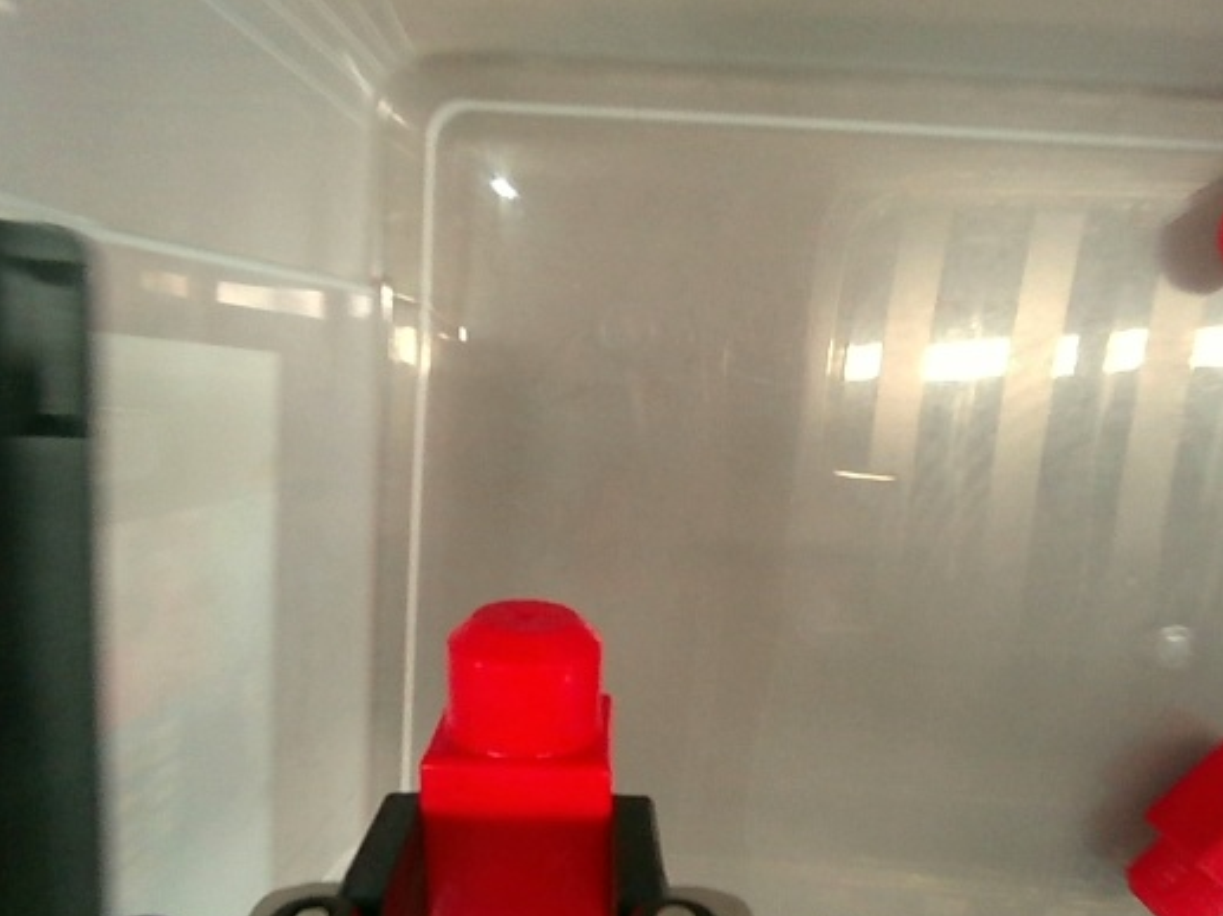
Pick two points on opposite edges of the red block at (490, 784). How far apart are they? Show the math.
Actual size ≈ 3.1 cm
Opposite edges: (419, 784), (611, 784)
Size in the image = 611 - 419 = 192 px
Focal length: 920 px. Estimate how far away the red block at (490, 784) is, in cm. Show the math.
Depth = focal length · actual size / size in the image = 920 · 3.1 / 192 = 14.9 cm
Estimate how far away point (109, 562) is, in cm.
19.3
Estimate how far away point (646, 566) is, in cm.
29.8
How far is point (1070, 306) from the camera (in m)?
0.277
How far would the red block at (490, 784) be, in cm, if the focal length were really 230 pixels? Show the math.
Depth = focal length · actual size / size in the image = 230 · 3.1 / 192 = 3.7 cm
